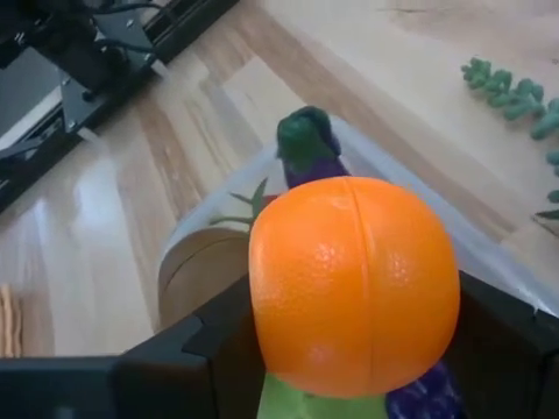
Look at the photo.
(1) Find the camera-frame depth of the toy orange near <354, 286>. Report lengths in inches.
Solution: 2.7 in
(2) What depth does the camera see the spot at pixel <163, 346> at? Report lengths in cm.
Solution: 6.3 cm
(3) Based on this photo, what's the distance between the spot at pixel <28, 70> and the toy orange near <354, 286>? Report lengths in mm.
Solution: 4336 mm
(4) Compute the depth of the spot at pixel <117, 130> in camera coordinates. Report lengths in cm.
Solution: 41.4 cm
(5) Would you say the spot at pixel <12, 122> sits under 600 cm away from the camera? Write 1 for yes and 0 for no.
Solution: 1
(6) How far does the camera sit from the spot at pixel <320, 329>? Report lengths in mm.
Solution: 71 mm
